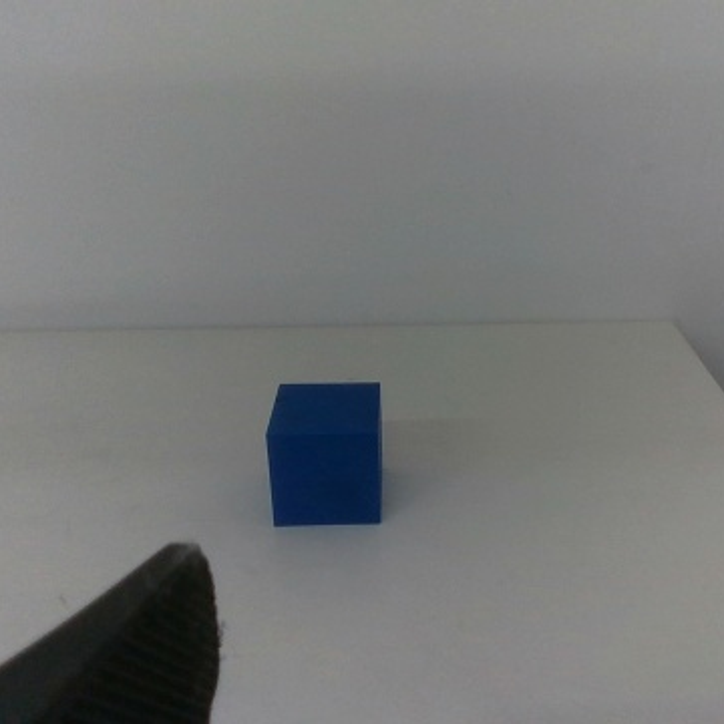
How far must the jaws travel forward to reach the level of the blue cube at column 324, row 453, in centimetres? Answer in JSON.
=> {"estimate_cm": 26.8}
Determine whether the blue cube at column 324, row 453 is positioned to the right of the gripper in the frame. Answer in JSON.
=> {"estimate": false}
